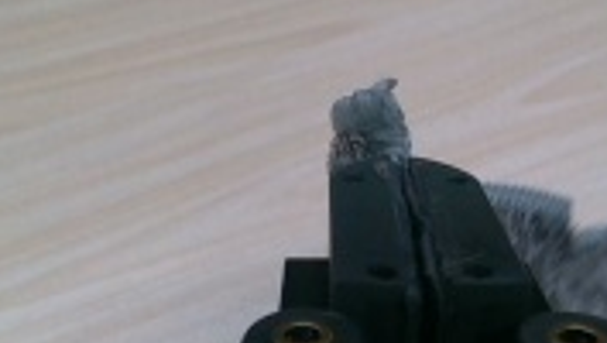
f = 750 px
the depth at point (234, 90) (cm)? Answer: It's about 25.2 centimeters away.
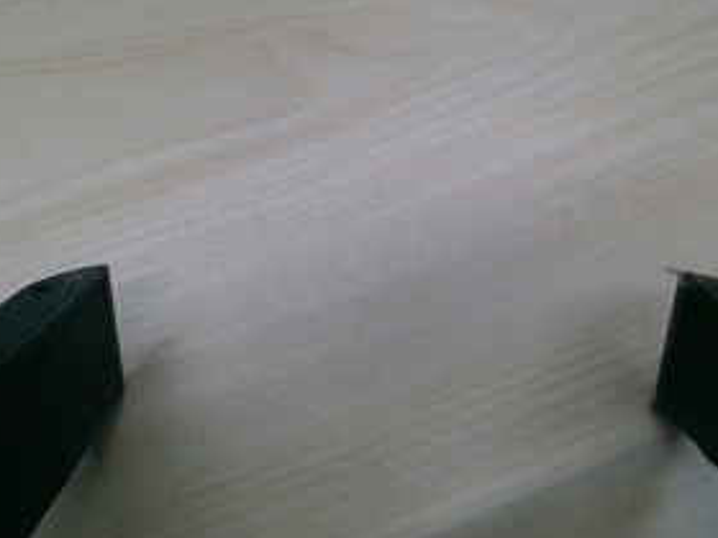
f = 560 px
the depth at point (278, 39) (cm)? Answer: It's about 13.5 centimeters away.
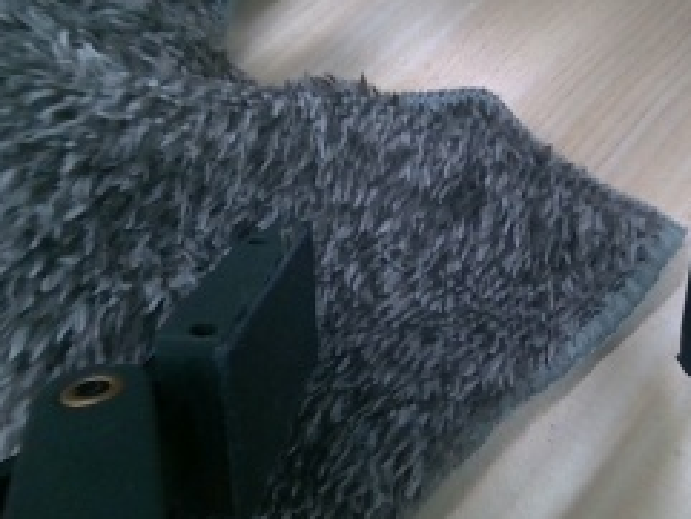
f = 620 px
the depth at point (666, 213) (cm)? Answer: It's about 11.7 centimeters away.
